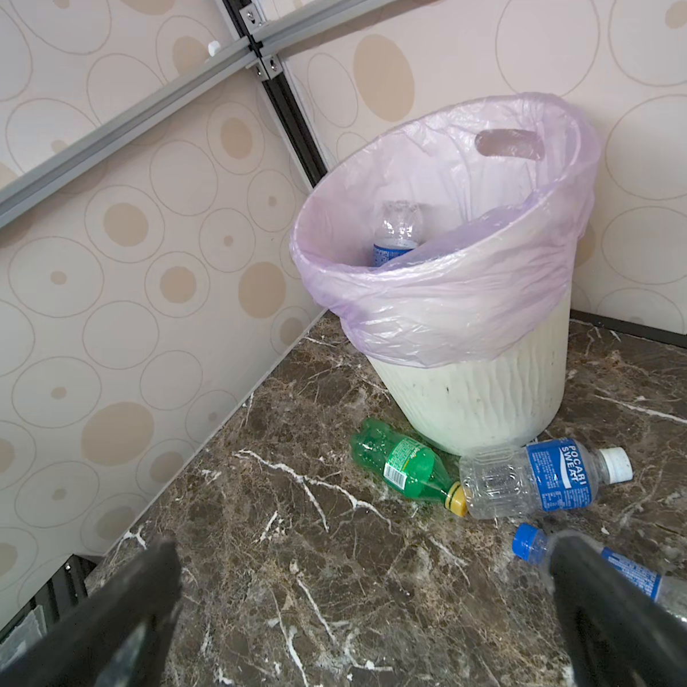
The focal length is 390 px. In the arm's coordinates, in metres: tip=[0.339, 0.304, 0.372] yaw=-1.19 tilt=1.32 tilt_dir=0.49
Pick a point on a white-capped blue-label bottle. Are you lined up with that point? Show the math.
White-capped blue-label bottle: at (537, 478)
Going straight down, the gripper lands: below the image
Offset right in the image ≈ 0.068 m
Offset up in the image ≈ 0.156 m
Image right, in the arm's axes = (cos(yaw), sin(yaw)) = (cos(-1.19), sin(-1.19)) = (0.372, -0.928)
Image up, in the arm's axes = (-sin(yaw), cos(yaw)) = (0.928, 0.372)
Move = offset right × image right + offset up × image up = 0.068 × (0.372, -0.928) + 0.156 × (0.928, 0.372) = (0.170, -0.005) m
New position = tip + move = (0.339, 0.304) + (0.170, -0.005) = (0.509, 0.299) m
Distance to move = √(0.170² + (-0.005)²) = 0.170 m
Lined up (within 0.02 m)? 0.170 ≥ 0.02, so no
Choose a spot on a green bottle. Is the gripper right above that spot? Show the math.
Green bottle: at (402, 464)
Going straight down, the gripper lands: below the image
Offset right in the image ≈ -0.067 m
Offset up in the image ≈ 0.200 m
Image right, in the arm's axes = (cos(yaw), sin(yaw)) = (cos(-1.19), sin(-1.19)) = (0.372, -0.928)
Image up, in the arm's axes = (-sin(yaw), cos(yaw)) = (0.928, 0.372)
Move = offset right × image right + offset up × image up = -0.067 × (0.372, -0.928) + 0.200 × (0.928, 0.372) = (0.161, 0.137) m
New position = tip + move = (0.339, 0.304) + (0.161, 0.137) = (0.500, 0.441) m
Distance to move = √(0.161² + 0.137²) = 0.211 m
Lined up (within 0.02 m)? 0.211 ≥ 0.02, so no
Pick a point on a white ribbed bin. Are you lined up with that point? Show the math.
White ribbed bin: at (482, 393)
Going straight down, the gripper lands: below the image
Offset right in the image ≈ 0.039 m
Offset up in the image ≈ 0.208 m
Image right, in the arm's axes = (cos(yaw), sin(yaw)) = (cos(-1.19), sin(-1.19)) = (0.372, -0.928)
Image up, in the arm's axes = (-sin(yaw), cos(yaw)) = (0.928, 0.372)
Move = offset right × image right + offset up × image up = 0.039 × (0.372, -0.928) + 0.208 × (0.928, 0.372) = (0.208, 0.041) m
New position = tip + move = (0.339, 0.304) + (0.208, 0.041) = (0.547, 0.345) m
Distance to move = √(0.208² + 0.041²) = 0.212 m
Lined up (within 0.02 m)? 0.212 ≥ 0.02, so no
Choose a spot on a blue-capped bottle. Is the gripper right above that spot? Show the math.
Blue-capped bottle: at (527, 541)
Going straight down, the gripper lands: below the image
Offset right in the image ≈ 0.043 m
Offset up in the image ≈ 0.112 m
Image right, in the arm's axes = (cos(yaw), sin(yaw)) = (cos(-1.19), sin(-1.19)) = (0.372, -0.928)
Image up, in the arm's axes = (-sin(yaw), cos(yaw)) = (0.928, 0.372)
Move = offset right × image right + offset up × image up = 0.043 × (0.372, -0.928) + 0.112 × (0.928, 0.372) = (0.120, 0.002) m
New position = tip + move = (0.339, 0.304) + (0.120, 0.002) = (0.459, 0.306) m
Distance to move = √(0.120² + 0.002²) = 0.120 m
Lined up (within 0.02 m)? 0.120 ≥ 0.02, so no
